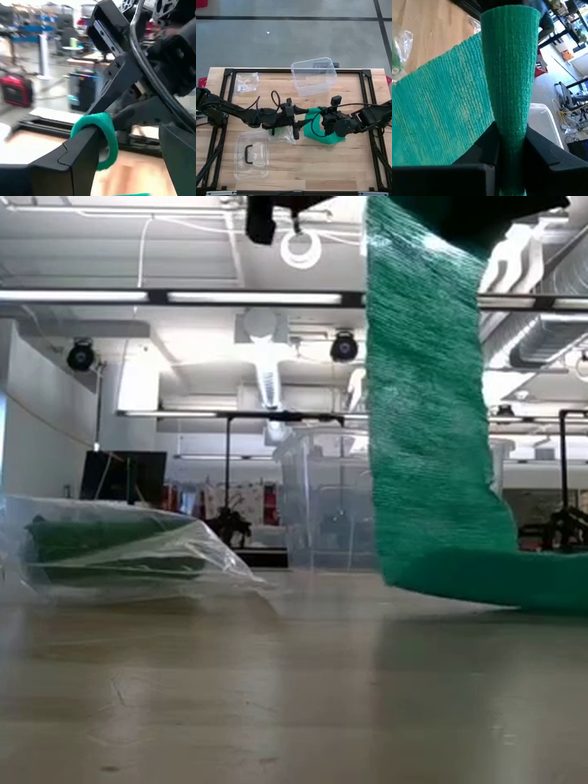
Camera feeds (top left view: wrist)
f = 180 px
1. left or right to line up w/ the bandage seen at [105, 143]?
Going by the photo, left.
